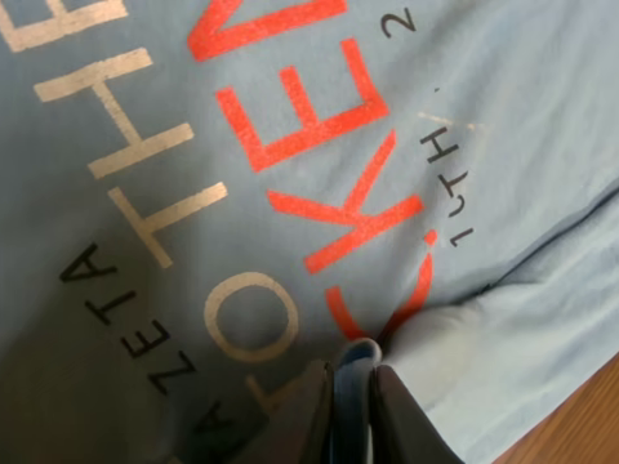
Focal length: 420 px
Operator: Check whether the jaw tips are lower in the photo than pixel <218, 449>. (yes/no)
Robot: No
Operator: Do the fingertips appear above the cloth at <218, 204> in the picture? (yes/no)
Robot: No
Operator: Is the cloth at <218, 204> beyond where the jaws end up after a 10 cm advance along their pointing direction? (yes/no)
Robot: No
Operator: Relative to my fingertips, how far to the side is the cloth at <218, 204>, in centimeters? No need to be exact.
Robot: 5 cm left
